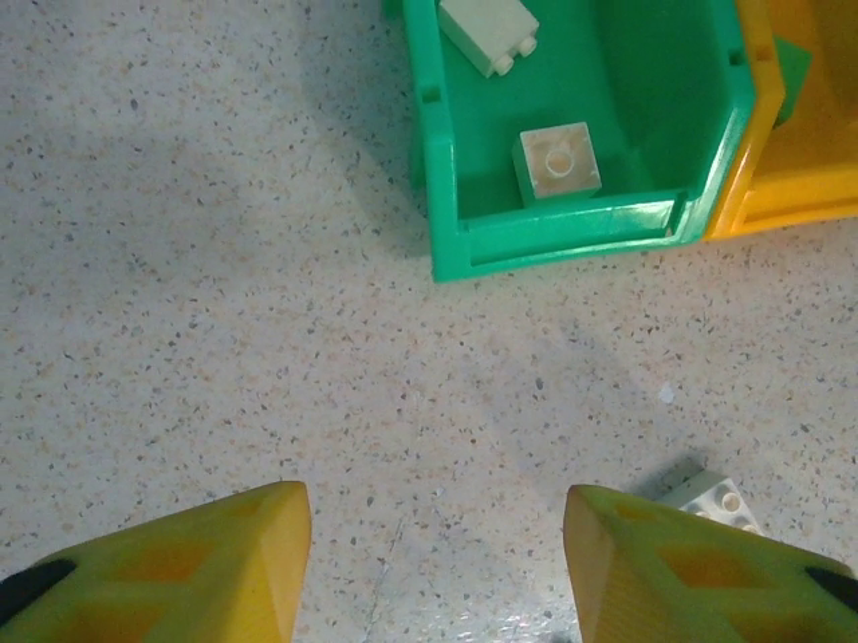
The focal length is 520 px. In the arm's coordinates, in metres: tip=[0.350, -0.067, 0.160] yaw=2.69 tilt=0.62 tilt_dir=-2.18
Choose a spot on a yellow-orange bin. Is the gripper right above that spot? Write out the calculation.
Yellow-orange bin: at (791, 206)
Going straight down, the gripper lands at: (401, 439)
Error right in the picture ≈ 0.170 m
Error up in the picture ≈ 0.104 m
Picture right, in the arm's axes = (cos(yaw), sin(yaw)) = (cos(2.69), sin(2.69)) = (-0.900, 0.436)
Picture up, in the arm's axes = (-sin(yaw), cos(yaw)) = (-0.436, -0.900)
Move = error right × picture right + error up × picture up = 0.170 × (-0.900, 0.436) + 0.104 × (-0.436, -0.900) = (-0.198, -0.019) m
New position = tip + move = (0.350, -0.067) + (-0.198, -0.019) = (0.152, -0.086) m
Length of the move = √((-0.198)² + (-0.019)²) = 0.199 m
Lined up (within 0.02 m)? 0.199 ≥ 0.02, so no
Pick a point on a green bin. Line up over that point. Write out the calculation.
Green bin: at (563, 239)
Going straight down, the gripper lands at: (401, 439)
Error right in the picture ≈ 0.066 m
Error up in the picture ≈ 0.086 m
Picture right, in the arm's axes = (cos(yaw), sin(yaw)) = (cos(2.69), sin(2.69)) = (-0.900, 0.436)
Picture up, in the arm's axes = (-sin(yaw), cos(yaw)) = (-0.436, -0.900)
Move = error right × picture right + error up × picture up = 0.066 × (-0.900, 0.436) + 0.086 × (-0.436, -0.900) = (-0.097, -0.049) m
New position = tip + move = (0.350, -0.067) + (-0.097, -0.049) = (0.253, -0.116) m
Length of the move = √((-0.097)² + (-0.049)²) = 0.109 m
Lined up before moving (within 0.02 m)? 0.109 ≥ 0.02, so no
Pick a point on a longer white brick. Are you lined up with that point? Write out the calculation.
Longer white brick: at (488, 30)
Going straight down, the gripper lands at: (401, 439)
Error right in the picture ≈ 0.037 m
Error up in the picture ≈ 0.191 m
Picture right, in the arm's axes = (cos(yaw), sin(yaw)) = (cos(2.69), sin(2.69)) = (-0.900, 0.436)
Picture up, in the arm's axes = (-sin(yaw), cos(yaw)) = (-0.436, -0.900)
Move = error right × picture right + error up × picture up = 0.037 × (-0.900, 0.436) + 0.191 × (-0.436, -0.900) = (-0.117, -0.156) m
New position = tip + move = (0.350, -0.067) + (-0.117, -0.156) = (0.233, -0.223) m
Length of the move = √((-0.117)² + (-0.156)²) = 0.195 m
Lined up (within 0.02 m)? 0.195 ≥ 0.02, so no
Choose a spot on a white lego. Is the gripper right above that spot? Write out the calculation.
White lego: at (715, 494)
Going straight down, the gripper lands at: (401, 439)
Error right in the picture ≈ 0.139 m
Error up in the picture ≈ -0.024 m
Picture right, in the arm's axes = (cos(yaw), sin(yaw)) = (cos(2.69), sin(2.69)) = (-0.900, 0.436)
Picture up, in the arm's axes = (-sin(yaw), cos(yaw)) = (-0.436, -0.900)
Move = error right × picture right + error up × picture up = 0.139 × (-0.900, 0.436) + (-0.024) × (-0.436, -0.900) = (-0.115, 0.082) m
New position = tip + move = (0.350, -0.067) + (-0.115, 0.082) = (0.235, 0.015) m
Length of the move = √((-0.115)² + 0.082²) = 0.141 m
Lined up (within 0.02 m)? 0.141 ≥ 0.02, so no
